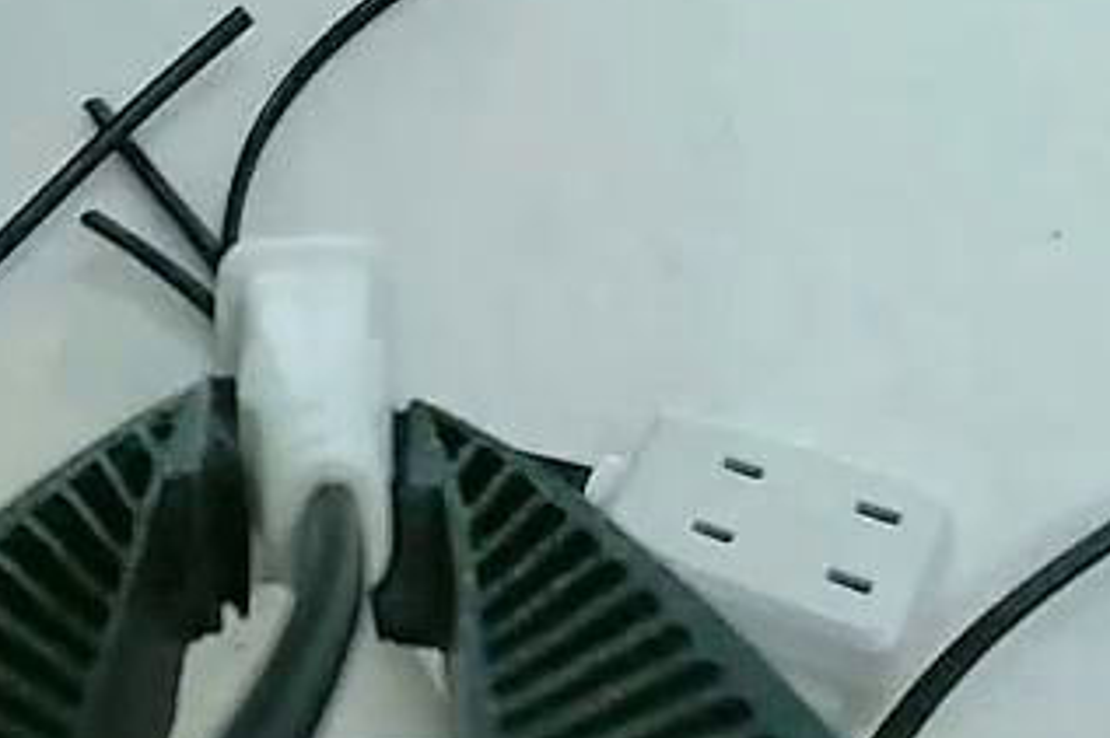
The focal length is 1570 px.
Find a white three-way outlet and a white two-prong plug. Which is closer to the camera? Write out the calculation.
White three-way outlet: at (775, 522), depth ≈ 24.2 cm
White two-prong plug: at (302, 369), depth ≈ 13.4 cm
Compare the depths: 13.4 < 24.2
Closer: white two-prong plug
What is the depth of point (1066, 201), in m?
0.284
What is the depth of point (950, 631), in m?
0.245
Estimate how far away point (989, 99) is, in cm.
30.1
